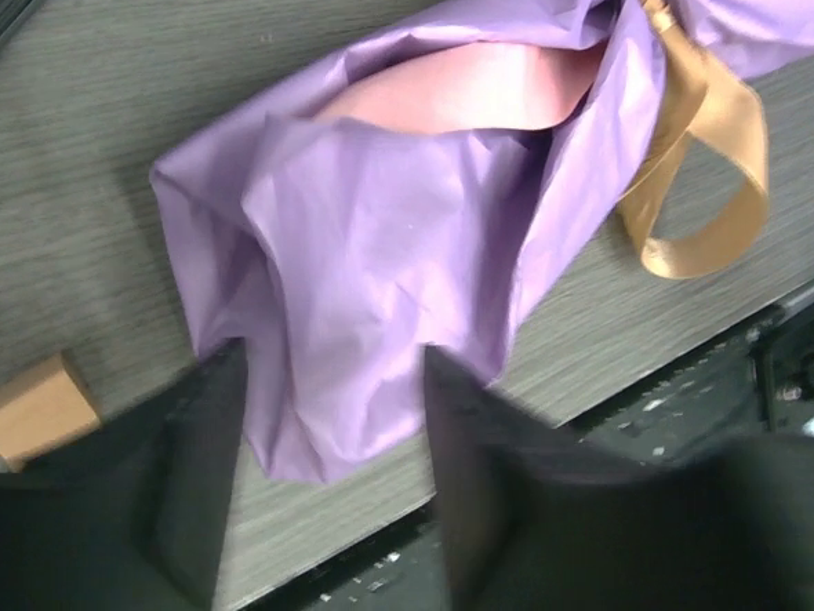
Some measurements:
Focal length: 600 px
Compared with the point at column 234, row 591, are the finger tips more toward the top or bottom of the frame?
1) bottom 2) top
2)
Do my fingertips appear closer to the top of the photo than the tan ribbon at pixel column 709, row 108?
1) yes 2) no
2)
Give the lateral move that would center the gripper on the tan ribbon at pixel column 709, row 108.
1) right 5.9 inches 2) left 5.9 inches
1)
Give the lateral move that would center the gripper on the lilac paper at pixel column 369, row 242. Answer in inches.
Right 0.4 inches
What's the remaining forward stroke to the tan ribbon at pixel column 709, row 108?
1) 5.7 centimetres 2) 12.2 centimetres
2)
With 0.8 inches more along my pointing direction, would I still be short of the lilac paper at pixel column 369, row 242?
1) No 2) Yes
2)
